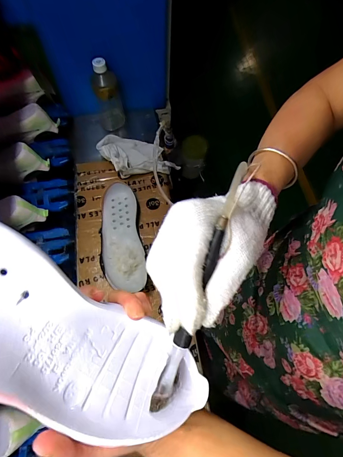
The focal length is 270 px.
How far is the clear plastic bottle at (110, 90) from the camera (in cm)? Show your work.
Endpoints: (97, 57), (116, 131)
Real size ≈ 19.0 cm
Size in the image = sqrt((116 - 97)^2 + (131 - 57)^2) = 76 px
Depth = focal length * real size / size in the image = 270 * 19.0 / 76 = 67.5 cm
